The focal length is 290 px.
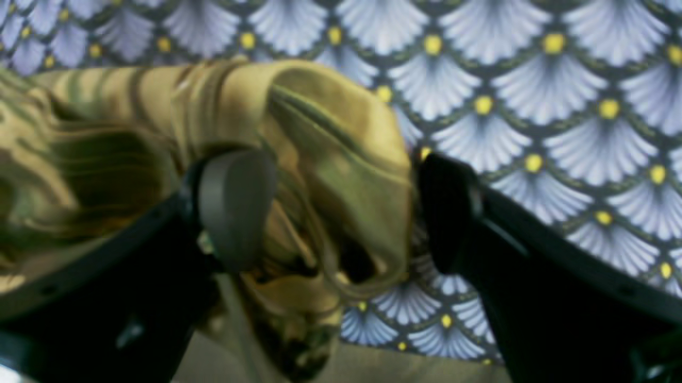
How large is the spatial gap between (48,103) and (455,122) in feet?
0.455

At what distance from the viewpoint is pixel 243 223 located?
8.0 centimetres

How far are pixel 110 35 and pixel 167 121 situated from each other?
69mm

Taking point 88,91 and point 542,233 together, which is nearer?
point 542,233

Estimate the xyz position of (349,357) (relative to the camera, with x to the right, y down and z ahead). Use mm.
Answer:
(4, 83, 146)

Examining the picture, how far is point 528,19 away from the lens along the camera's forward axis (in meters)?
0.092

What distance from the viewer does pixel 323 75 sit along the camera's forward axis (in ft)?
0.287

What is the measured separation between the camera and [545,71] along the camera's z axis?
0.095 m

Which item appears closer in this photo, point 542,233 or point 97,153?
point 542,233

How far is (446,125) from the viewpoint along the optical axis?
0.106 m

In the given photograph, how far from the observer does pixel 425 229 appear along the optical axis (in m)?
0.106

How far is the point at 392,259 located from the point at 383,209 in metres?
0.018

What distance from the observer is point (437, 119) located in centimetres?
10.6

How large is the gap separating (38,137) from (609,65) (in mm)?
188

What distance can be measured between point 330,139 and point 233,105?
0.031 meters

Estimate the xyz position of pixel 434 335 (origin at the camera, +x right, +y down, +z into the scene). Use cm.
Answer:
(4.2, 6.6, 13.3)

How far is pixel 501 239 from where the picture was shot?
0.067 meters

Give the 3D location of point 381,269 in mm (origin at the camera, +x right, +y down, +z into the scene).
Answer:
(13, 27, 101)

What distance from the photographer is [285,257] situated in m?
0.101

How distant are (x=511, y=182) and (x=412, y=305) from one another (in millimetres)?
67
